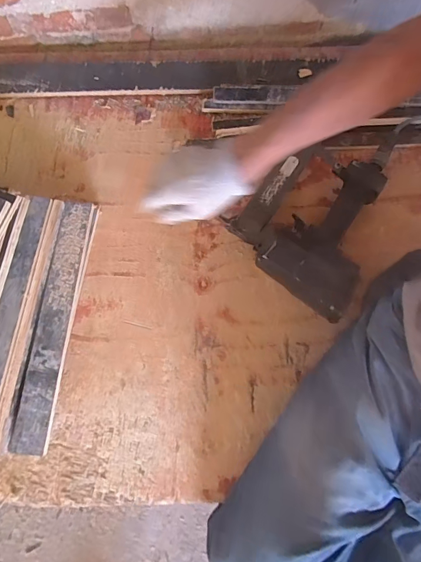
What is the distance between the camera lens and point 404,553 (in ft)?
1.949

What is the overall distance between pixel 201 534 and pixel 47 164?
1.108 metres

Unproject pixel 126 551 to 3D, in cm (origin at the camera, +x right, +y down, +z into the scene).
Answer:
(-24.3, 70.9, 123.7)

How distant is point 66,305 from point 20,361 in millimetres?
98

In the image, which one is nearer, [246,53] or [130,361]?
[130,361]

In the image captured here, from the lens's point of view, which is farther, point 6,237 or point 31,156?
point 31,156

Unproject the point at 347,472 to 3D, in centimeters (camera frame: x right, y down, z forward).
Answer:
(16.5, 21.8, 53.5)

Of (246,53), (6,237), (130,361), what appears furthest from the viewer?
(246,53)

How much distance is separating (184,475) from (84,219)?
41.8cm

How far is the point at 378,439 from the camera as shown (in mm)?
529

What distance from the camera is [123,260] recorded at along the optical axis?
0.645 metres

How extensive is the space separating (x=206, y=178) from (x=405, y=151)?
46.4 cm

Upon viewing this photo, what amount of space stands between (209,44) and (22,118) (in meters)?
0.420

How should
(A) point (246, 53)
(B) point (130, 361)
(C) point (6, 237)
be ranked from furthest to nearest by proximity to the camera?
(A) point (246, 53) > (B) point (130, 361) > (C) point (6, 237)

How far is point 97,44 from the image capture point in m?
0.698

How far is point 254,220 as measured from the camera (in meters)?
0.612

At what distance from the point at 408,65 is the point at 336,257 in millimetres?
313

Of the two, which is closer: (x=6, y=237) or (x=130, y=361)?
(x=6, y=237)

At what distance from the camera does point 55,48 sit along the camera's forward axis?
2.222 ft

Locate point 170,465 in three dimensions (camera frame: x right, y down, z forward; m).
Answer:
(-0.063, 0.251, 0.627)

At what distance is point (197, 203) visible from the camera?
461mm

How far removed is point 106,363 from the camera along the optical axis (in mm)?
630

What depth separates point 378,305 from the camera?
1.803 feet
